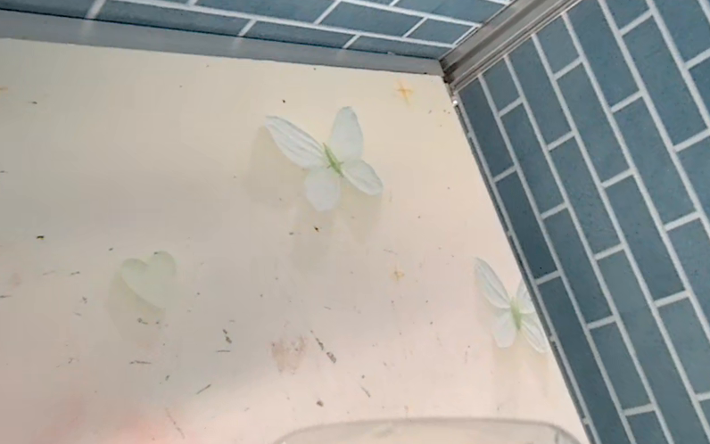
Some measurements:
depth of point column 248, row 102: 47.3 cm
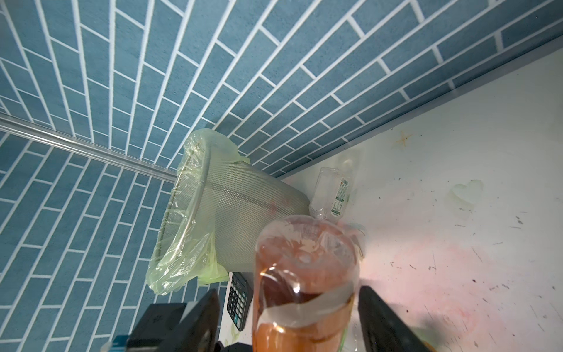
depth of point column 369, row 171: 41.6 cm
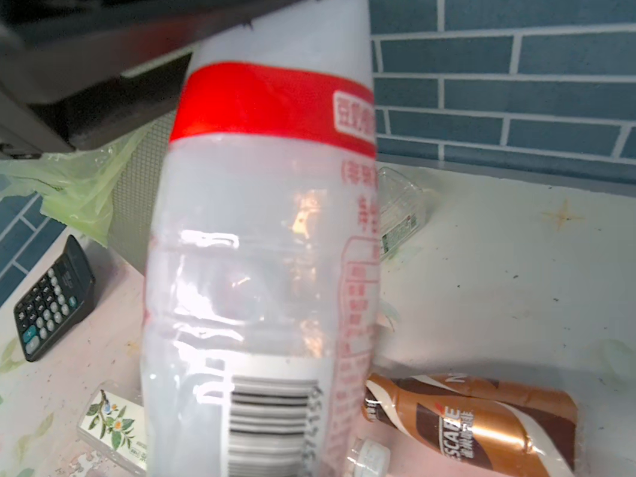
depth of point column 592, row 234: 42.3 cm
